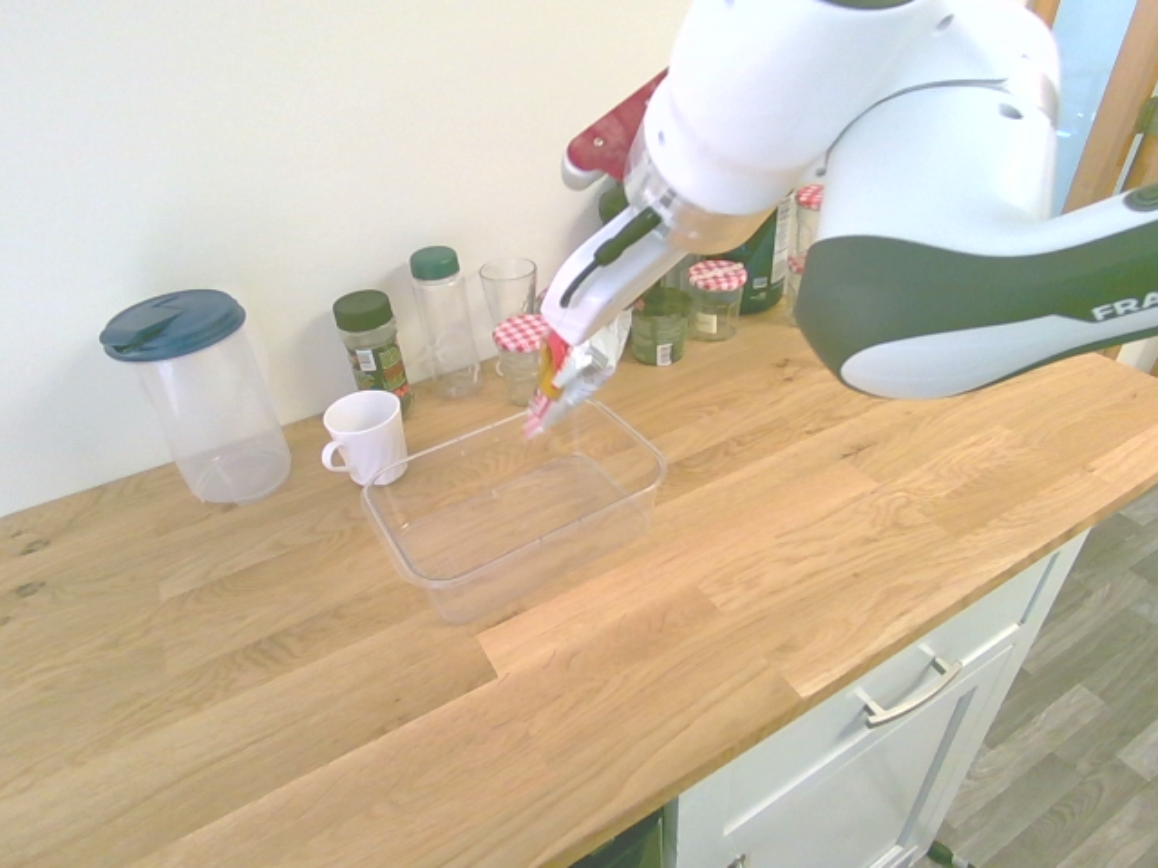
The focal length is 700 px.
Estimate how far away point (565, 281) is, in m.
0.409
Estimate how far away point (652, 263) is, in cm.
40.8
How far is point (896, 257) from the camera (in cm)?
27.4
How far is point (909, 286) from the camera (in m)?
0.268
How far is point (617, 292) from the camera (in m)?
0.401
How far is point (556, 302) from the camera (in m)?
0.430
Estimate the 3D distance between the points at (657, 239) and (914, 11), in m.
0.178
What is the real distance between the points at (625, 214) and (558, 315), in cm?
7.3
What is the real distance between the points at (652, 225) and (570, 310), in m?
0.069
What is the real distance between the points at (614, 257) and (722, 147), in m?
0.088
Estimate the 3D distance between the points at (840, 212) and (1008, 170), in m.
0.063
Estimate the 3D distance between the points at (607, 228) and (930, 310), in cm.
19.4
